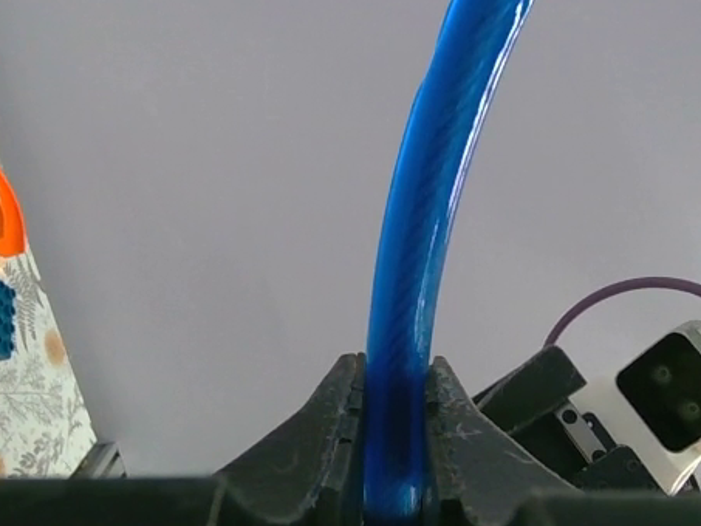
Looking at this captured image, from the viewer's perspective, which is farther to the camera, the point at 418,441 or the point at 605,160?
the point at 605,160

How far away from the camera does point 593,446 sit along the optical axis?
0.265m

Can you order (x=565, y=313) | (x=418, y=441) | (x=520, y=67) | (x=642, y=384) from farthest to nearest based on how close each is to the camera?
(x=565, y=313) → (x=520, y=67) → (x=642, y=384) → (x=418, y=441)

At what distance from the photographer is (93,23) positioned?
0.723 m

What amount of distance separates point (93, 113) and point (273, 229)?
22.6 cm

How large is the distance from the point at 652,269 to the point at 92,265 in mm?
653

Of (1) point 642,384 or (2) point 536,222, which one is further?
(2) point 536,222

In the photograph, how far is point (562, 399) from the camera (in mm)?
259

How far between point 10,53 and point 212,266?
0.993ft

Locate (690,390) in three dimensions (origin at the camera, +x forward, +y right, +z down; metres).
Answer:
(0.261, 0.140, 0.052)

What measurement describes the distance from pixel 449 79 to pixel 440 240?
2.6 cm

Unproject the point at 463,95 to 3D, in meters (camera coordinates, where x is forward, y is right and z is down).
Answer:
(0.106, 0.018, -0.027)

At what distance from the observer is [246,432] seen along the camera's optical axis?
82.4cm

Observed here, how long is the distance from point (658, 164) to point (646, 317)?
7.30 inches

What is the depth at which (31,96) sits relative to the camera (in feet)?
2.408

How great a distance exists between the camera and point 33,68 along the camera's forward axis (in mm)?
729

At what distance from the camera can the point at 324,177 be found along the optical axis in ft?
2.494

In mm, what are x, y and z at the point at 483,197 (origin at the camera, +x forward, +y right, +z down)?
(756, 154, -75)

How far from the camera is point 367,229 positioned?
77.2cm

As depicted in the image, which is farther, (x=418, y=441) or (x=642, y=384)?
(x=642, y=384)

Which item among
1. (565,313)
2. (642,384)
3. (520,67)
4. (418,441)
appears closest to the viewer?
(418,441)

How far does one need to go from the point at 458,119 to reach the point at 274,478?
0.062m

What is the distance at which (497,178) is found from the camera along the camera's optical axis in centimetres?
75.1
